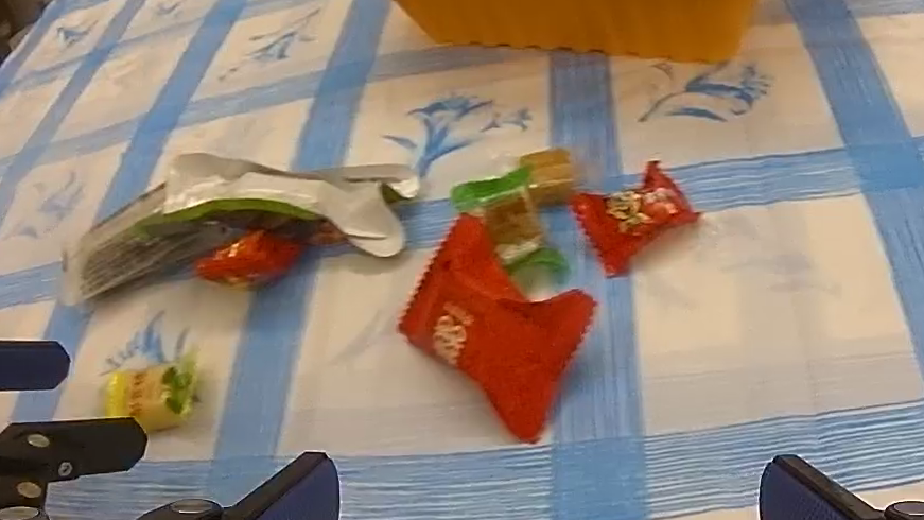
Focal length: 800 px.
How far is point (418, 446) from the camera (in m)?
0.245
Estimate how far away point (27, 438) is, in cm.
19.5
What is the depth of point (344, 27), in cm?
42.6
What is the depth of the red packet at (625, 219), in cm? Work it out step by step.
Actual size ≈ 3.6 cm
Endpoints: (589, 239), (680, 190)
Size in pixels = sqrt((680 - 589)^2 + (239 - 190)^2) = 103 px
Depth = focal length * actual size / size in pixels = 800 * 3.6 / 103 = 28.0 cm
